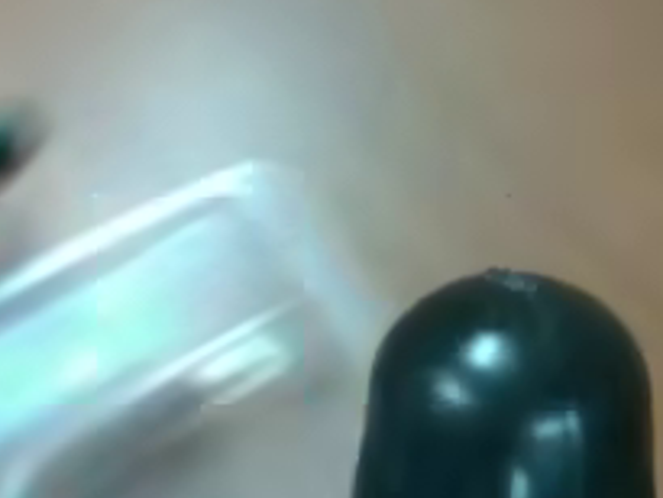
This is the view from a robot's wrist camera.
Input: So how far away from us is the surface at column 218, row 173 in this picture?
A. 493 mm B. 884 mm
Output: A.
Input: Which lies at a shorter distance from the camera: the surface at column 176, row 211 or the surface at column 519, row 360?
A. the surface at column 519, row 360 B. the surface at column 176, row 211
Output: A.
Input: Not the pixel distance, the real one: how far is the surface at column 140, row 295 from the surface at column 176, row 211?
A. 42 mm B. 199 mm C. 431 mm D. 92 mm
Output: A.
Input: I need to know if the surface at column 460, row 202 is closer than 200 mm to the camera.
A. No B. Yes
Output: A.
Input: Say the depth of the surface at column 140, row 295.
A. 3192 mm B. 887 mm C. 468 mm D. 1683 mm
Output: C.
Input: how about the surface at column 331, row 189, is it farther than 820 mm from the camera
A. Yes B. No
Output: B.
Input: Please report the distance between the lens and the surface at column 409, row 237.
A. 472 mm B. 1029 mm
Output: A.
